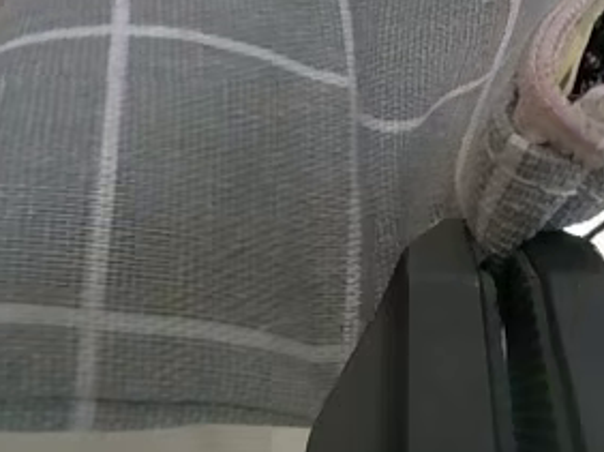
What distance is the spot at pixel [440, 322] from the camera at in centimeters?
7.2
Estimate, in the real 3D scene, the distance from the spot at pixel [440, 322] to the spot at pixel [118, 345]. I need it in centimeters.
4.7
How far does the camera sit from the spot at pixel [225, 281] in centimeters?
10.9
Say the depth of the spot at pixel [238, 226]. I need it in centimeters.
11.2
